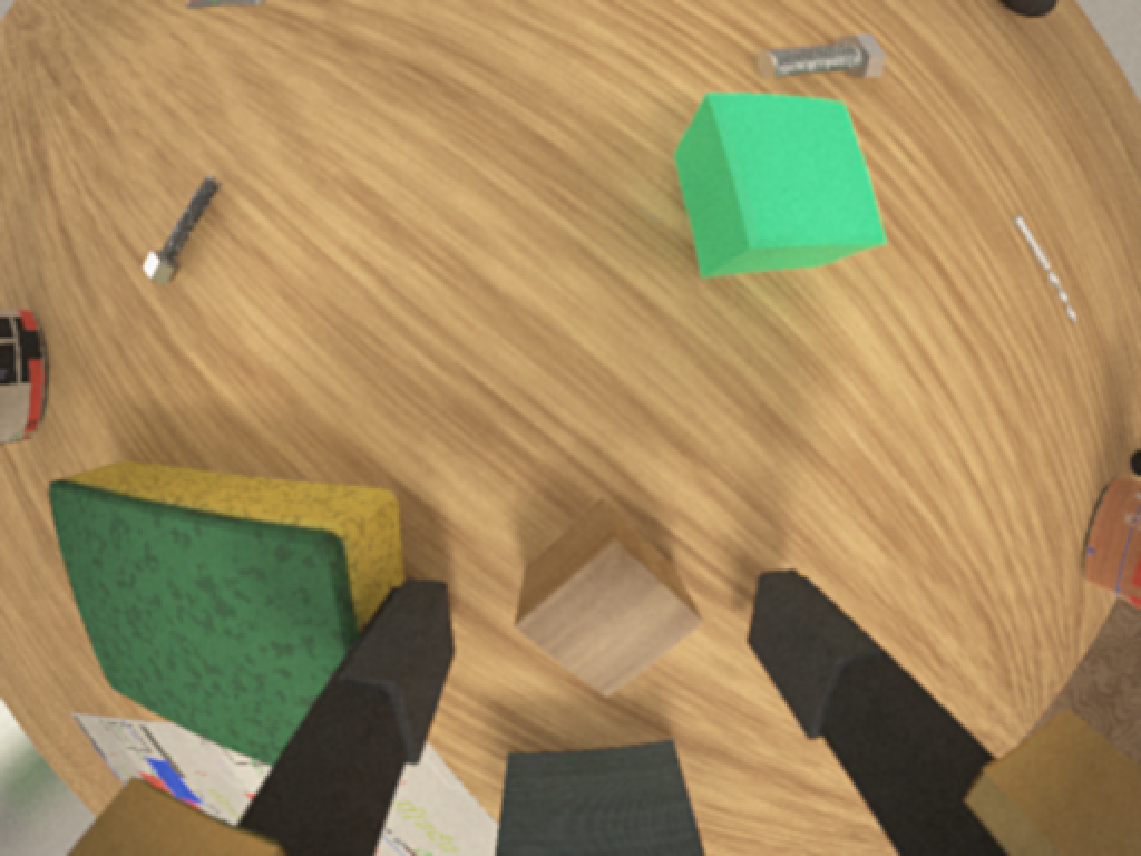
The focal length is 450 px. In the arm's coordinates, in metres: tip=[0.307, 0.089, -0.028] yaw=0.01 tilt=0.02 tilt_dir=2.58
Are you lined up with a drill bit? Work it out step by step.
Drill bit: at (1044, 266)
Spot straight below the gripper: (603, 599)
Error right in the picture ≈ 0.154 m
Error up in the picture ≈ 0.097 m
Picture right, in the arm's axes = (cos(yaw), sin(yaw)) = (cos(0.01), sin(0.01)) = (1.000, 0.010)
Picture up, in the arm's axes = (-sin(yaw), cos(yaw)) = (-0.010, 1.000)
Move = error right × picture right + error up × picture up = 0.154 × (1.000, 0.010) + 0.097 × (-0.010, 1.000) = (0.153, 0.099) m
Target = tip + move = (0.307, 0.089) + (0.153, 0.099) = (0.460, 0.188) m
Distance to move = √(0.153² + 0.099²) = 0.182 m
Lined up (within 0.02 m)? 0.182 ≥ 0.02, so no
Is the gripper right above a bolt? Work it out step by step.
Bolt: at (166, 259)
Spot straight below the gripper: (603, 599)
Error right in the picture ≈ -0.116 m
Error up in the picture ≈ 0.086 m
Picture right, in the arm's axes = (cos(yaw), sin(yaw)) = (cos(0.01), sin(0.01)) = (1.000, 0.010)
Picture up, in the arm's axes = (-sin(yaw), cos(yaw)) = (-0.010, 1.000)
Move = error right × picture right + error up × picture up = -0.116 × (1.000, 0.010) + 0.086 × (-0.010, 1.000) = (-0.117, 0.085) m
Target = tip + move = (0.307, 0.089) + (-0.117, 0.085) = (0.190, 0.174) m
Distance to move = √((-0.117)² + 0.085²) = 0.145 m
Lined up (within 0.02 m)? 0.145 ≥ 0.02, so no
